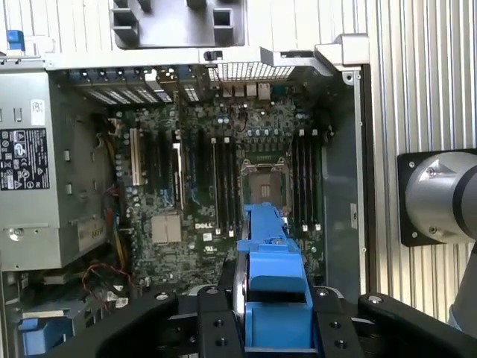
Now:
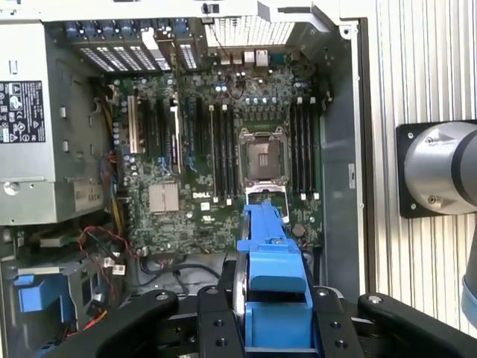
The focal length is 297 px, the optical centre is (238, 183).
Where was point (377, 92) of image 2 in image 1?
[378, 121]
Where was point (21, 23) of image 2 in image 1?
[26, 72]
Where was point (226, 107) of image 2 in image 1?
[228, 140]
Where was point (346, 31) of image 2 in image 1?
[349, 77]
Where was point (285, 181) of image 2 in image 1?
[286, 212]
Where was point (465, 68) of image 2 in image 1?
[466, 97]
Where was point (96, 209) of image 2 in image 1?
[99, 244]
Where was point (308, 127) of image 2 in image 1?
[310, 158]
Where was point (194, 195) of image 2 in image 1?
[197, 225]
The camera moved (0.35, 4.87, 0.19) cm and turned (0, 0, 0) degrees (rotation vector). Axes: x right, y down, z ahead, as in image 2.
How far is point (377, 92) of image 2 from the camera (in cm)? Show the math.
Match in image 1: (378, 121)
Lens distortion: small
With the camera's turn undone = (378, 121) rotated by (0, 0, 0) degrees = (378, 121)
Shift in y = 121 - 92 = 29 px
Pixels from centre = 121 - 183 = -62 px
Depth = (focal length × move down - pixels from centre × move ahead) / shift = (297 × 4.87 - (-62) × 0.19) / 29 = (1446.39 - (-11.78)) / 29 = 1458.17 / 29 = 50.3 cm
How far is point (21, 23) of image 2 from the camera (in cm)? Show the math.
Match in image 1: (26, 72)
Lens distortion: small
With the camera's turn undone = (26, 72) rotated by (0, 0, 0) degrees = (26, 72)
Shift in y = 72 - 23 = 49 px
Pixels from centre = 72 - 183 = -111 px
Depth = (focal length × move down - pixels from centre × move ahead) / shift = (297 × 4.87 - (-111) × 0.19) / 49 = (1446.39 - (-21.09)) / 49 = 1467.48 / 49 = 29.9 cm
